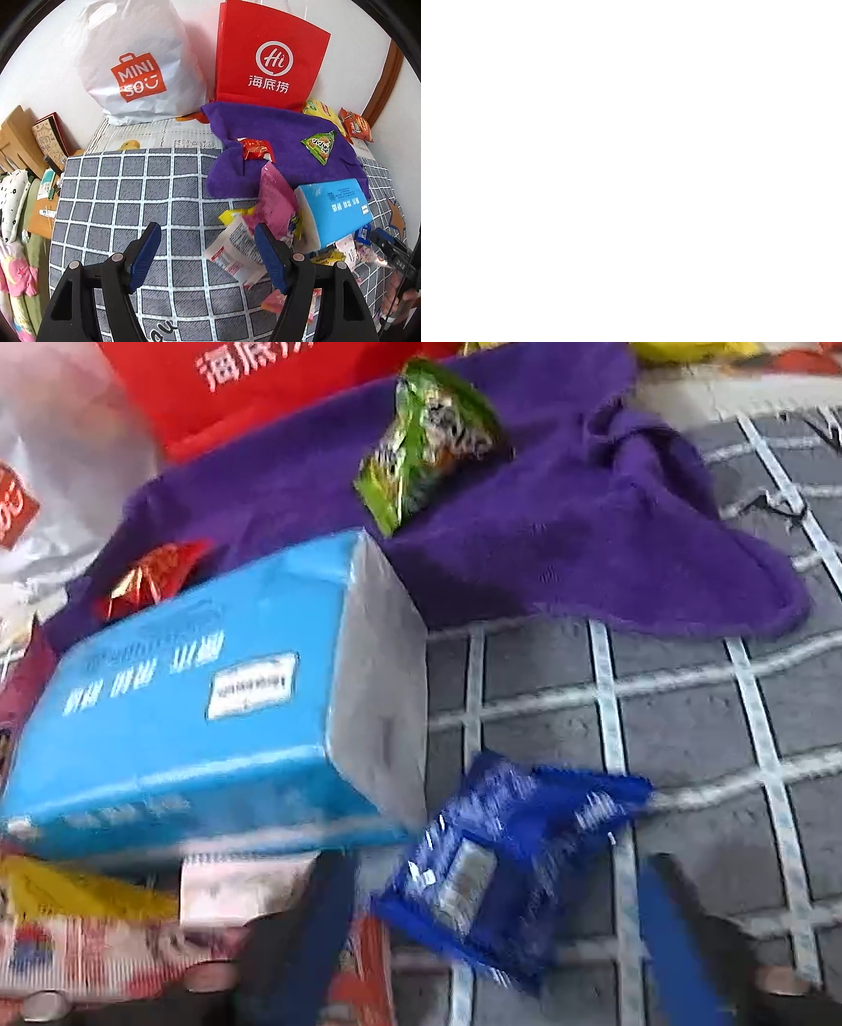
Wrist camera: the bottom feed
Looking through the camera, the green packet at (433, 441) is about 253 millimetres away.
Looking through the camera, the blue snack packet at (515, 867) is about 133 millimetres away.
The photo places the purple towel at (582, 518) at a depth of 173 millimetres.
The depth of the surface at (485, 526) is 186 millimetres.
